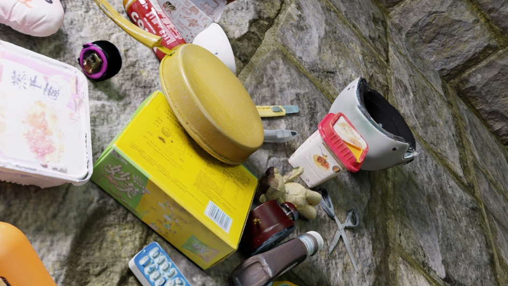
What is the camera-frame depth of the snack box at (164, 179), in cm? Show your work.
Edges: (107, 145), (237, 249)
True size parallel to the image plane ≈ 23.1 cm
Size in pixels = √((237 - 107)² + (249 - 145)²) = 166 px
Focal length ≈ 490 px
Distance = focal length × true size / size in pixels = 490 × 23.1 / 166 = 68.2 cm
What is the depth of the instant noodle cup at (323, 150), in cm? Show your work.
Edges: (301, 179), (358, 132)
True size parallel to the image plane ≈ 14.8 cm
Size in pixels = √((358 - 301)² + (179 - 132)²) = 74 px
Distance = focal length × true size / size in pixels = 490 × 14.8 / 74 = 98.0 cm
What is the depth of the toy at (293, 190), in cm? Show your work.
Edges: (261, 177), (322, 199)
True size parallel to the image plane ≈ 11.5 cm
Size in pixels = √((322 - 261)² + (199 - 177)²) = 65 px
Distance = focal length × true size / size in pixels = 490 × 11.5 / 65 = 86.7 cm
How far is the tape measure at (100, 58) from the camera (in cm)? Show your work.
Edges: (78, 60), (122, 60)
True size parallel to the image plane ≈ 6.4 cm
Size in pixels = 122 - 78 = 44 px
Distance = focal length × true size / size in pixels = 490 × 6.4 / 44 = 71.3 cm
